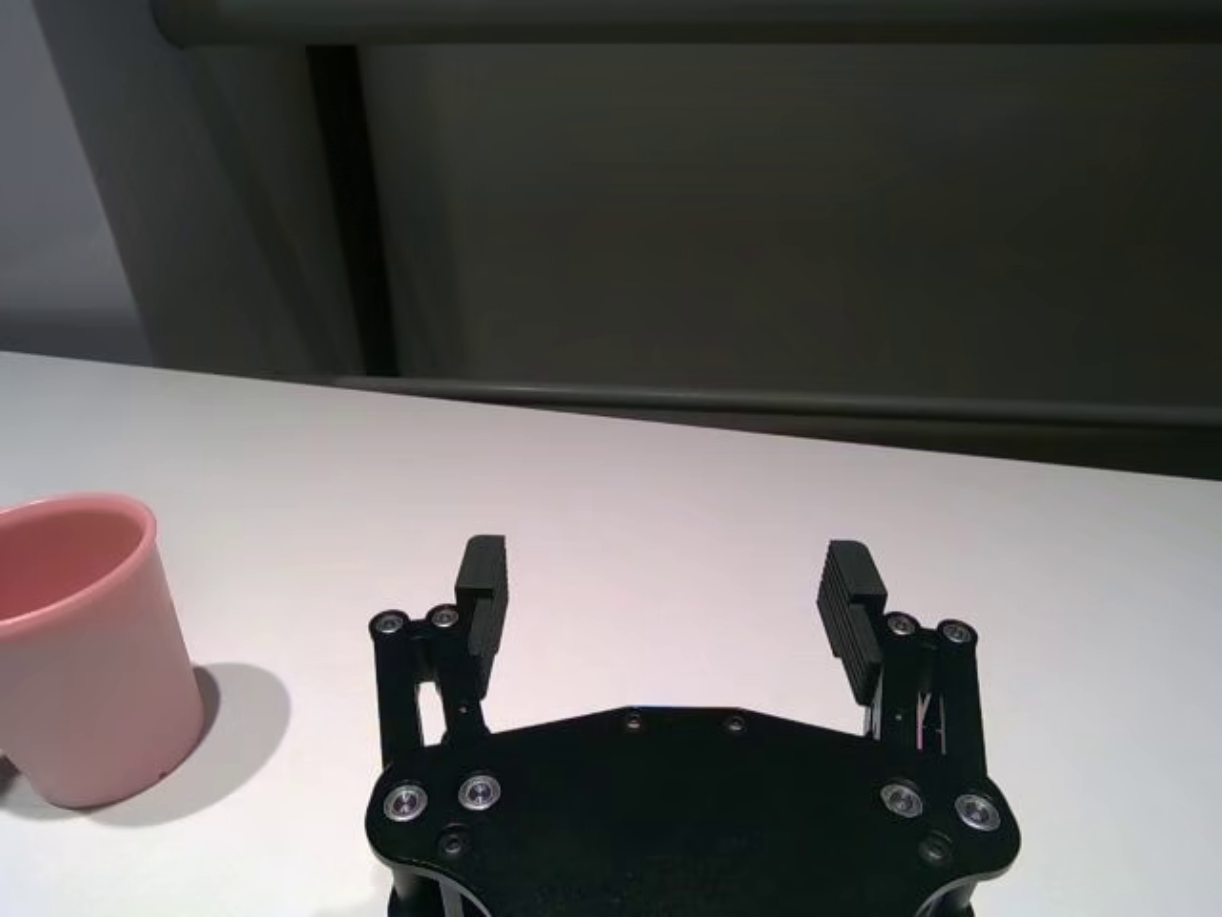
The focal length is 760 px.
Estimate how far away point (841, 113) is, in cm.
78.9
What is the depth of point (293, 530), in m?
0.370
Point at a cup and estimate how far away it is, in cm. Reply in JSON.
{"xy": [100, 692], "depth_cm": 21.9}
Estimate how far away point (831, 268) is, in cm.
87.5
